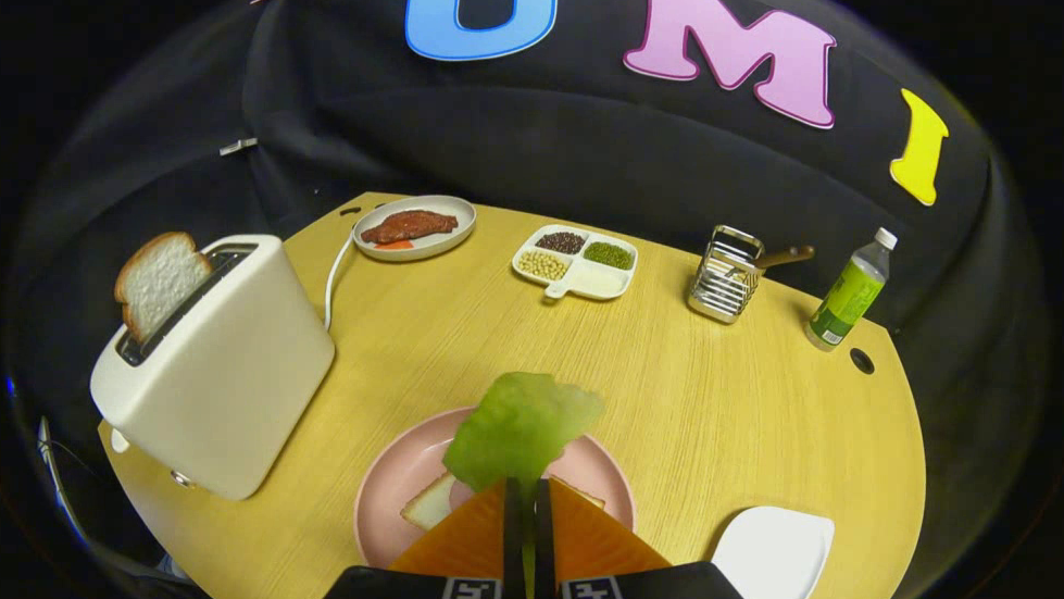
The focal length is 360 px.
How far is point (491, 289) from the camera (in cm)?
45.7
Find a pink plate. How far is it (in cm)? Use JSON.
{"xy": [404, 470], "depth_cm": 24.7}
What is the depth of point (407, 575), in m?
0.065
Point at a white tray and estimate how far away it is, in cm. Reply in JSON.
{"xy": [592, 279], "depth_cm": 45.8}
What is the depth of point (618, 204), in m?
0.589
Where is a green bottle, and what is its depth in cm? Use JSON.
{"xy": [824, 331], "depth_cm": 38.6}
